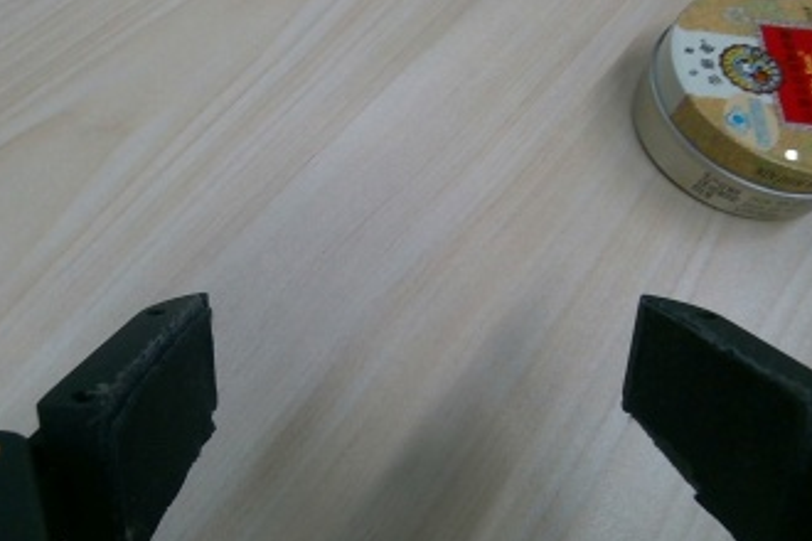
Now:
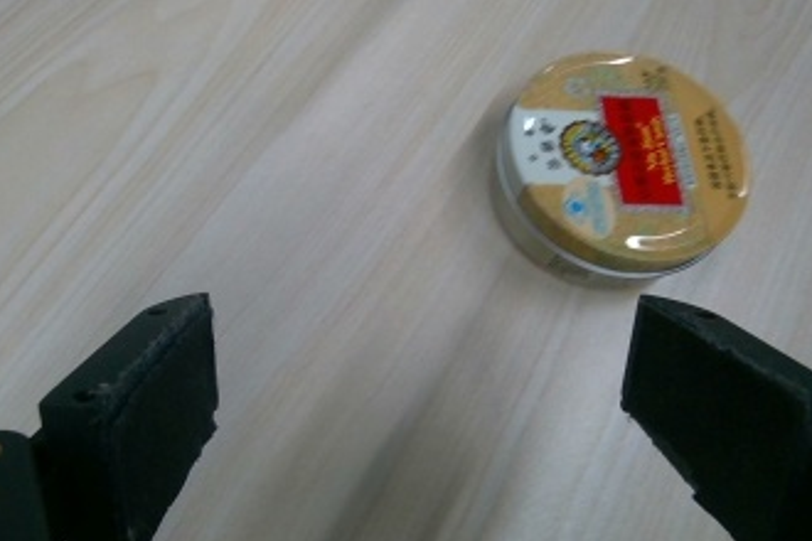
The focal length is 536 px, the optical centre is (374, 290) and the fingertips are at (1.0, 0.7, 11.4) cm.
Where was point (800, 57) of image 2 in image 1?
out of view
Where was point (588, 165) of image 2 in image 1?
[749, 84]
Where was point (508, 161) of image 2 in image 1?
[663, 76]
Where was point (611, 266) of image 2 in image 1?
[768, 184]
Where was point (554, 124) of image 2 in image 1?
[714, 45]
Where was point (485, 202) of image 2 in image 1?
[628, 127]
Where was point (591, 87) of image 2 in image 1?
[751, 16]
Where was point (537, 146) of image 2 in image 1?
[697, 62]
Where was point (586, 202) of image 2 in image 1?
[748, 116]
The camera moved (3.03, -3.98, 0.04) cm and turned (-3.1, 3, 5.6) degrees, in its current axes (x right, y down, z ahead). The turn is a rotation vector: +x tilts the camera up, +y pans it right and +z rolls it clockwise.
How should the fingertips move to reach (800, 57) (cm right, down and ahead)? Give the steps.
In image 1: out of view, so can't triangulate
Depth by eye ≈ 19.9 cm
Right of the camera ≈ 16.0 cm
Down from the camera ≈ -8.8 cm
Offset = (right, down, depth) - fingertips = (16.0, -8.8, 19.9) - (1.0, 0.7, 11.4) = (15.0, -9.5, 8.5) cm
Would closing now pinch that exact spot? no
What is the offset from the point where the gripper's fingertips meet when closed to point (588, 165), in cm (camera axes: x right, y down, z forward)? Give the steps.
In image 1: (749, 84)
Lens distortion: small
Without the rotation = (749, 84) rotated by (3.1, -3, -5.6) degrees = (694, 23)
Disparity in y = 23 - 165 = -142 px
Pixels from centre = 23 - 290 = -267 px
Depth = (focal length * move down - pixels from centre * move ahead) / disparity = (536 * (-3.98) - (-267) * 0.04) / (-142) = (-2133.28 - (-10.68)) / (-142) = -2122.6 / (-142) = 14.9 cm
Right of the camera = (x - centre x) * depth / focal length = (588 - 374) * 14.9 / 536 = 5.9 cm
Down from the camera = (y - centre y) * depth / focal length = (165 - 290) * 14.9 / 536 = -3.5 cm
Offset = (right, down, depth) - fingertips = (5.9, -3.5, 14.9) - (1.0, 0.7, 11.4) = (4.9, -4.2, 3.5) cm
Would closing now pinch that exact spot? no
